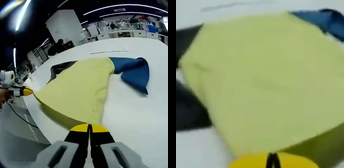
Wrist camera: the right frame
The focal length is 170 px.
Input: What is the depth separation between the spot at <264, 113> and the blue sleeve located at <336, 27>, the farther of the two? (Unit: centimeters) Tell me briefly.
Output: That's about 20.7 cm.
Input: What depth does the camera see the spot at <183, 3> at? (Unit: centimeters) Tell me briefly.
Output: Maybe 49.0 cm.
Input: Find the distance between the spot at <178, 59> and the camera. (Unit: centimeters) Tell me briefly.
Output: Close to 27.9 cm.
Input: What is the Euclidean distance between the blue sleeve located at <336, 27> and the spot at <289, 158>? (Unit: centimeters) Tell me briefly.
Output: About 43.3 cm apart.
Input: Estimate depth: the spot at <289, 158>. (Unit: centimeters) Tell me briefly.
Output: Roughly 10.0 cm.
